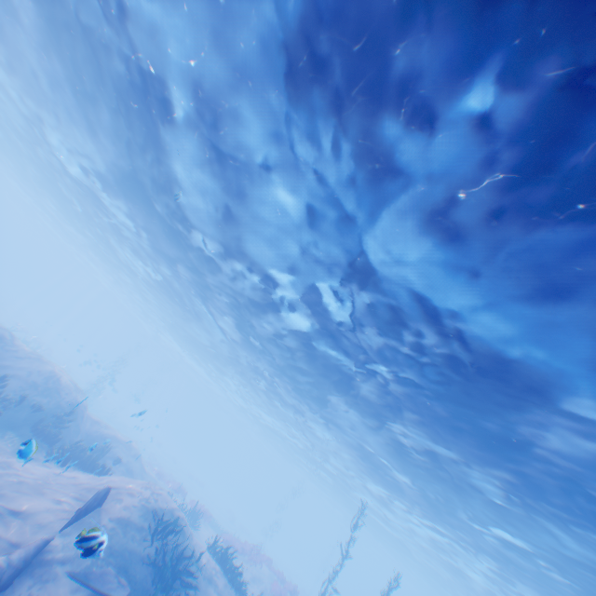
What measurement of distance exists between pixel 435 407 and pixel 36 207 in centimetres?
6775

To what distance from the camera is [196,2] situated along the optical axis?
7.46 meters

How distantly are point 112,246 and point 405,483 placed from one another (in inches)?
1425

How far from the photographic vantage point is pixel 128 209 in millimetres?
21406

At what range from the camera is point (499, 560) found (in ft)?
64.7

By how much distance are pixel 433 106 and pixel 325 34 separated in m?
2.69

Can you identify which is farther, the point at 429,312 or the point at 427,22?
the point at 429,312

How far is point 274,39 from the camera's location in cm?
684

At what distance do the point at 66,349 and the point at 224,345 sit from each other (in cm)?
4323

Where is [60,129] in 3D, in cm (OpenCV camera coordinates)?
(-1548, -1098, 1947)

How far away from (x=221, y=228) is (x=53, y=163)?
22.8 metres

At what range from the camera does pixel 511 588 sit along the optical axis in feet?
71.9

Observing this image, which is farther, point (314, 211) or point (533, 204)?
point (314, 211)

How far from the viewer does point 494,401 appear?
33.0 feet

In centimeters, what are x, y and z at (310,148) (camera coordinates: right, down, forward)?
(34, -408, 813)

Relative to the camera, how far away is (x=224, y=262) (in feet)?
54.5

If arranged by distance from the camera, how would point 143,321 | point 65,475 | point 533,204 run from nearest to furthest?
point 533,204, point 65,475, point 143,321

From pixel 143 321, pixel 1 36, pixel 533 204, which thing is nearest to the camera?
pixel 533 204

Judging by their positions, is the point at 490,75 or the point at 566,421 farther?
the point at 566,421

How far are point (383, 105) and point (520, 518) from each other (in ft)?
61.5

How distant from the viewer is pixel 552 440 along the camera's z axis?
949 centimetres

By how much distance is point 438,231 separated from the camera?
7348mm

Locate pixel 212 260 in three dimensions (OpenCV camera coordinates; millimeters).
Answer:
(-5013, -2219, 17531)
